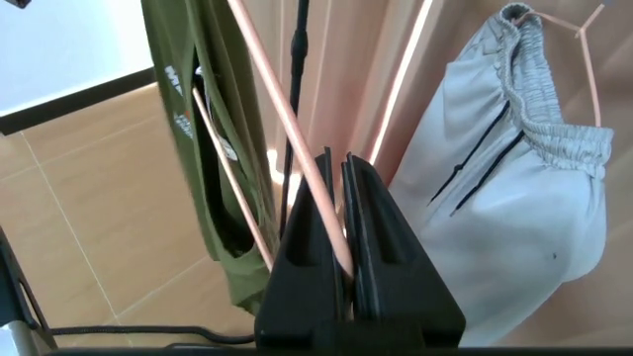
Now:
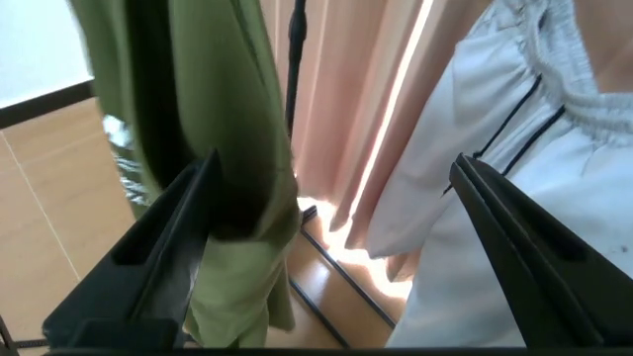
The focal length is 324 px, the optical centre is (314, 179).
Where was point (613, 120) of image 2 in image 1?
[555, 146]
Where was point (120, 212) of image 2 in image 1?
[132, 210]
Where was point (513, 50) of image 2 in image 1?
[493, 75]
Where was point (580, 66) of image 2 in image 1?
[546, 93]
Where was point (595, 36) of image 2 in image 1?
[566, 62]
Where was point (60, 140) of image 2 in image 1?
[77, 141]
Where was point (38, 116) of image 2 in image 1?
[56, 117]
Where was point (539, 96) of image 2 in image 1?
[509, 118]
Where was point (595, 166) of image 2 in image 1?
[543, 184]
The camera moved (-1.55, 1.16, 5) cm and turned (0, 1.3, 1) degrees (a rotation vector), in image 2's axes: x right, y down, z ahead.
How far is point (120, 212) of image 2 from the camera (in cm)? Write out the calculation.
Match in image 1: (132, 210)
Lens distortion: small
With the camera's turn undone = (132, 210) rotated by (0, -1.3, -1) degrees = (123, 214)
Parallax in x = 123 − 120 = 3 px, too small to triangulate
Depth by eye ≈ 119.1 cm
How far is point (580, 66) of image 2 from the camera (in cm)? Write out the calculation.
Match in image 1: (546, 93)
Lens distortion: small
With the camera's turn undone = (546, 93) rotated by (0, -1.3, -1) degrees = (534, 90)
Parallax in x = 534 − 580 = -46 px
Pixels from centre = 534 − 314 = 220 px
Depth = (focal length × move right − pixels from centre × move ahead) / parallax = (324 × (-1.55) − 220 × 5) / (-46) = (-502.2 − 1100) / (-46) = -1602.2 / (-46) = 34.8 cm
